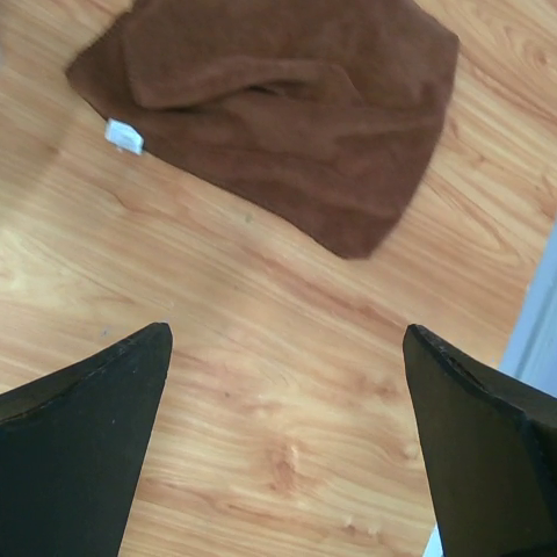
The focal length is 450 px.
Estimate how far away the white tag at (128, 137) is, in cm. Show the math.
Actual size ≈ 2.6 cm
Edge pixels: (106, 130), (143, 143)
Apparent size = √((143 - 106)² + (143 - 130)²) = 39 px
Distance from the camera = focal length · actual size / apparent size = 450 · 2.6 / 39 = 30.0 cm
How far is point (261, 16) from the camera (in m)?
0.33
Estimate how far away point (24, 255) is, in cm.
30.5
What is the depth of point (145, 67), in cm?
29.0
